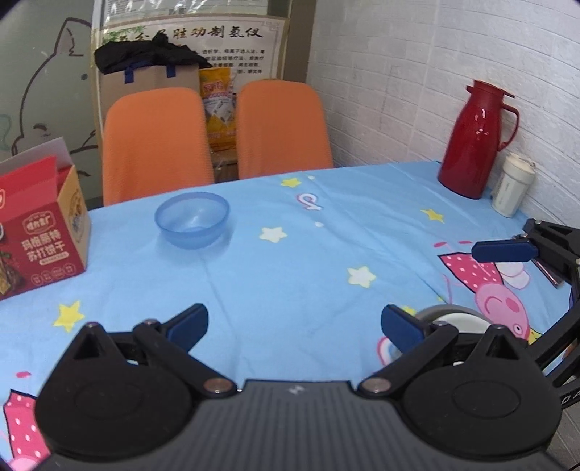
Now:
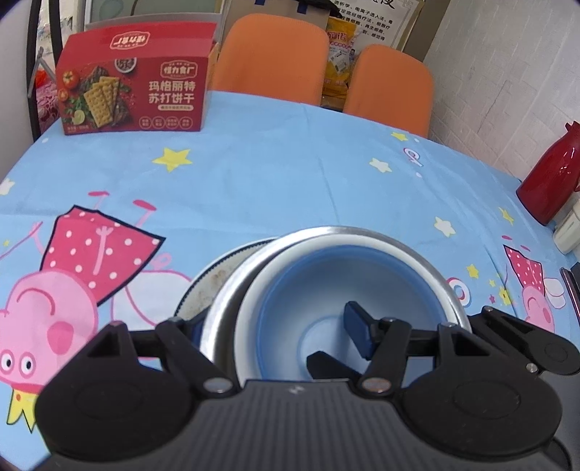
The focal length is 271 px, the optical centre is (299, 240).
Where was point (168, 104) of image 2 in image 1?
[46, 258]
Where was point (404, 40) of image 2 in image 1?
[282, 63]
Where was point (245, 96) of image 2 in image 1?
[123, 205]
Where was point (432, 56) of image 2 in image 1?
[313, 68]
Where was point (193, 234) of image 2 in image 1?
hidden
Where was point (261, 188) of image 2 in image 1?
hidden
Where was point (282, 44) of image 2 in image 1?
[156, 120]
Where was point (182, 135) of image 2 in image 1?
[71, 283]
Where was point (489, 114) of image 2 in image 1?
[385, 106]
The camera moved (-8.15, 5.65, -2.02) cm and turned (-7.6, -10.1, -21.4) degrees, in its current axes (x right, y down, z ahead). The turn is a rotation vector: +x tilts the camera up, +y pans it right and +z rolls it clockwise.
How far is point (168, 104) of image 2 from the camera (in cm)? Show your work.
Same point in image 1: (46, 258)
Lens distortion: too large to triangulate
Depth ≈ 28.6 cm
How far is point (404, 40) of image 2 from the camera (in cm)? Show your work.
Same point in image 1: (282, 63)
Lens distortion: too large to triangulate
Depth ≈ 103.6 cm
